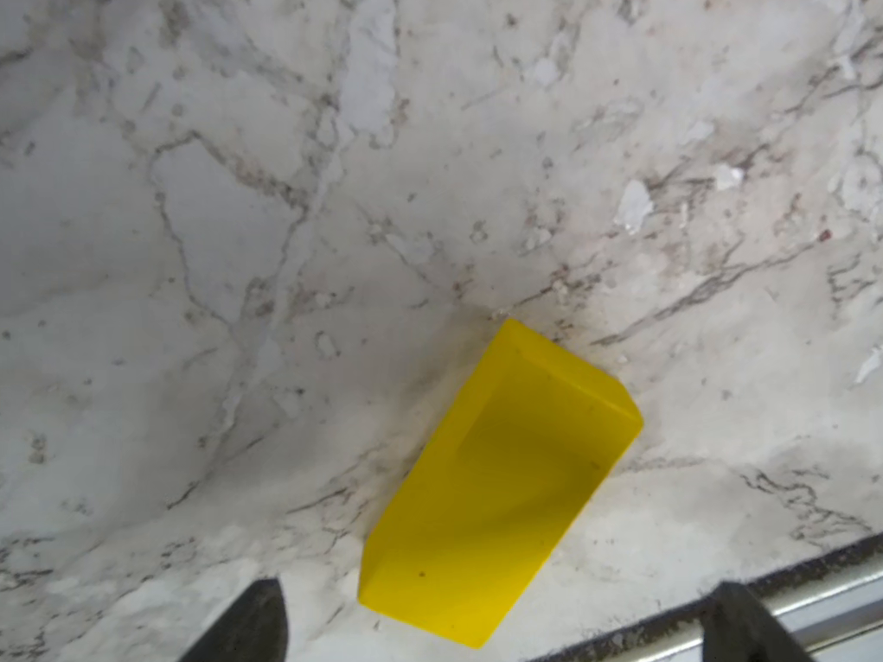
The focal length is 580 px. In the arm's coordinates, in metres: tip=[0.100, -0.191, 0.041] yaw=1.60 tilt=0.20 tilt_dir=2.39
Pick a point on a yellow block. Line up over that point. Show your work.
Yellow block: at (542, 422)
Where the gripper would land: (479, 536)
Error right in the picture ~ 0.011 m
Error up in the picture ~ 0.024 m
Picture right, in the arm's axes = (cos(yaw), sin(yaw)) = (cos(1.60), sin(1.60)) = (-0.029, 1.000)
Picture up, in the arm's axes = (-sin(yaw), cos(yaw)) = (-1.000, -0.029)
Move = error right * picture right + error up * picture up = 0.011 * (-0.029, 1.000) + 0.024 * (-1.000, -0.029) = (-0.024, 0.010) m
New position = tip + move = (0.100, -0.191) + (-0.024, 0.010) = (0.076, -0.181) m
Distance to move = sqrt((-0.024)**2 + 0.010**2) = 0.026 m
Lined up before the move (within 0.02 m)? 0.026 >= 0.02, so no
